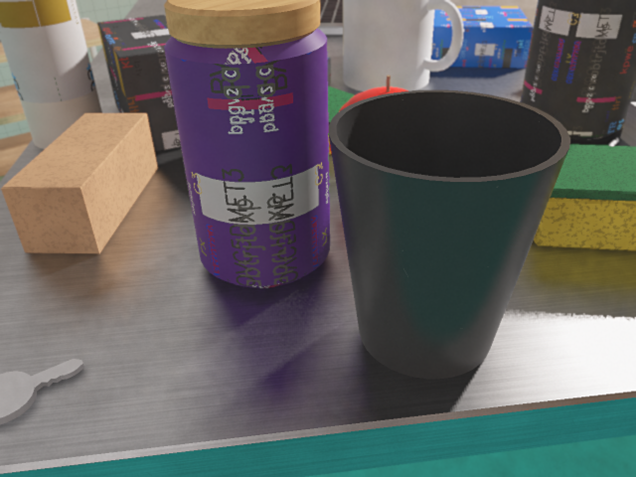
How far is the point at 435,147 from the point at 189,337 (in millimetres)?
148

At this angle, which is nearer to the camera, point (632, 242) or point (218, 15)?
point (218, 15)

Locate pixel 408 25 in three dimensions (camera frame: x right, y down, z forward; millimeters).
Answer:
(85, -200, 529)

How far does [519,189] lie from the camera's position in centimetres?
18.6

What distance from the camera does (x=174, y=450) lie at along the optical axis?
222 mm

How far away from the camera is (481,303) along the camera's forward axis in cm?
22.0

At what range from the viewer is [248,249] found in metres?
0.28

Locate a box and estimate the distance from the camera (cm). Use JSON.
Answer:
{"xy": [484, 37], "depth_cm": 60.8}

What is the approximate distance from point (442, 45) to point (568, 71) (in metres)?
0.21

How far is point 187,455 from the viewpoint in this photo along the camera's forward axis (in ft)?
0.73

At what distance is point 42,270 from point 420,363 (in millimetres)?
221

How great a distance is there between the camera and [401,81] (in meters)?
0.56

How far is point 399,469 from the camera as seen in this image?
1143 millimetres

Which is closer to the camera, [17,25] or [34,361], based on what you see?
[34,361]

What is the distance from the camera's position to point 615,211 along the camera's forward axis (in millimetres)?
311

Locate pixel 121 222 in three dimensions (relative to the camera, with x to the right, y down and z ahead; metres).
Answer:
(-0.127, -0.011, 0.367)

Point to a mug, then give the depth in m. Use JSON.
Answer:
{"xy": [395, 42], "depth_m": 0.535}

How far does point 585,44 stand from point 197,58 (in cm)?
31.1

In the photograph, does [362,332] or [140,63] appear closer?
[362,332]
